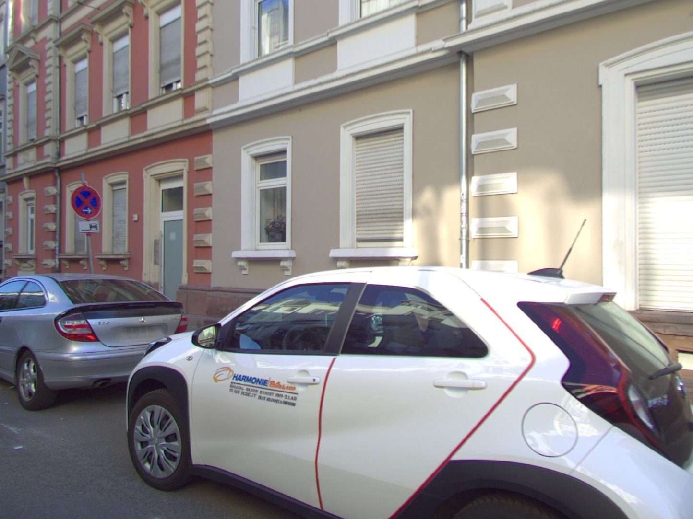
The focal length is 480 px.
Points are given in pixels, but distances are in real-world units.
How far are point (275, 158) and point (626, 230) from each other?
231 inches

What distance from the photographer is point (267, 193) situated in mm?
9592

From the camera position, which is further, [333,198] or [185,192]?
[185,192]

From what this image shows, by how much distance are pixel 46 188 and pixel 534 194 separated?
14284 mm

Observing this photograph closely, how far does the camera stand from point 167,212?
11457 mm

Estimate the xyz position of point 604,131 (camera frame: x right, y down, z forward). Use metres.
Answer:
(2.83, -1.37, 5.40)

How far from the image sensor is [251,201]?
29.9ft

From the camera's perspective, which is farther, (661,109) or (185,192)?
(185,192)

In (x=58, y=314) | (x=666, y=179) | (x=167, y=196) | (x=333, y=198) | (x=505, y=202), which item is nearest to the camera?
(x=58, y=314)

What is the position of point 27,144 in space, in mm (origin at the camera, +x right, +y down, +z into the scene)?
(-10781, -3796, 15494)

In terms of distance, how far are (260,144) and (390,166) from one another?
2812 millimetres

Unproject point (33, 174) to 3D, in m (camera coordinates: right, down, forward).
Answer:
(-9.95, -2.64, 14.61)

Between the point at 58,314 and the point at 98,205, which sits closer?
the point at 58,314

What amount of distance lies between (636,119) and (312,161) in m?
4.65

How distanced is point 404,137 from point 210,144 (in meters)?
4.44

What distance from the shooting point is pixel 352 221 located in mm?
7760

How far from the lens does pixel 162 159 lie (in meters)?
10.8

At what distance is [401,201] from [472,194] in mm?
1193

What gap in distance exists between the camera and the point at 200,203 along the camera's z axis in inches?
391

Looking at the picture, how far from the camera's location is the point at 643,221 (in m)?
5.41

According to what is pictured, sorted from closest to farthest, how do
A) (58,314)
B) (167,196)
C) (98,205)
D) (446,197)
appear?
(58,314) → (446,197) → (98,205) → (167,196)

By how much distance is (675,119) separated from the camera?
17.2ft

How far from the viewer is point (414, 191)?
6993 mm
